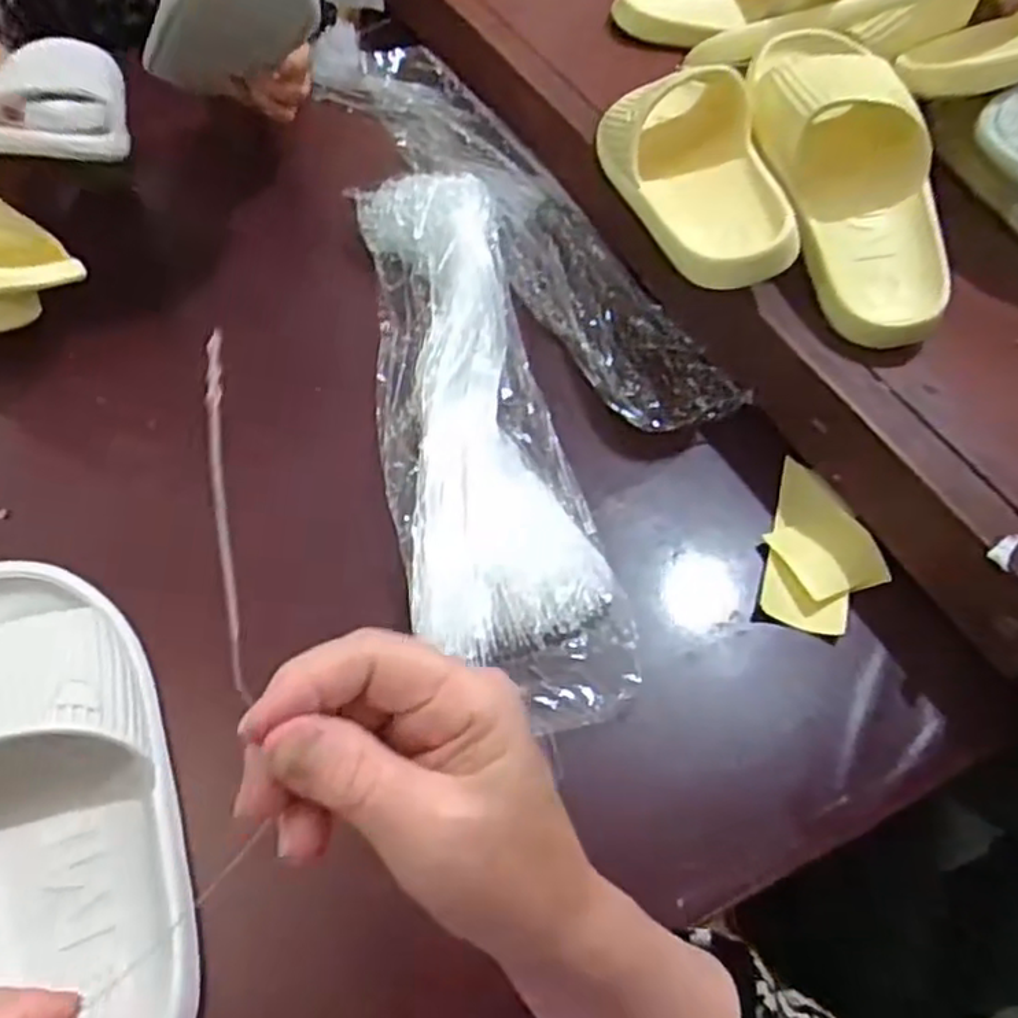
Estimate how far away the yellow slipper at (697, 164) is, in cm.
59.9
